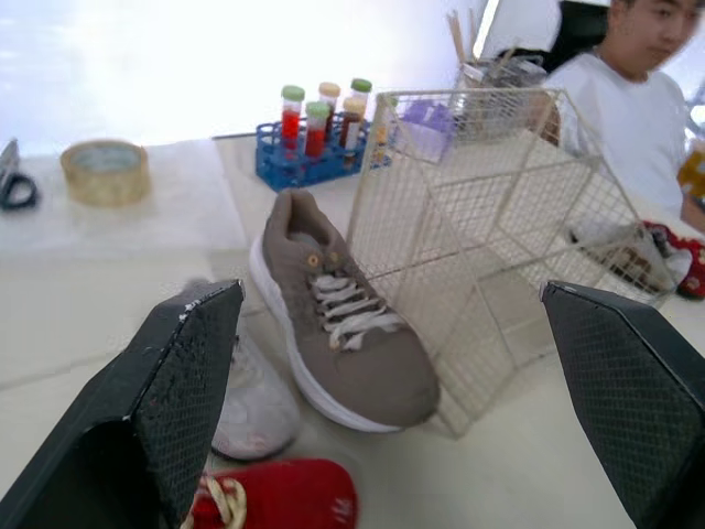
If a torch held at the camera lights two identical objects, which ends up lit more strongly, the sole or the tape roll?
the sole
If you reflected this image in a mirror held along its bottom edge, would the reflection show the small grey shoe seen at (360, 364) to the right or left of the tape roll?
right
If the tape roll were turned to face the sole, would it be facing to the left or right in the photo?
right
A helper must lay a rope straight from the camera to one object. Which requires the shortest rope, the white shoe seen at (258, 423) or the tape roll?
the white shoe
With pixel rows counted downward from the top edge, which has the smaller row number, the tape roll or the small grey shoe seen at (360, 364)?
the tape roll
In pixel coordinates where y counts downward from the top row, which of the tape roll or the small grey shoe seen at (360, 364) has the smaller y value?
the tape roll
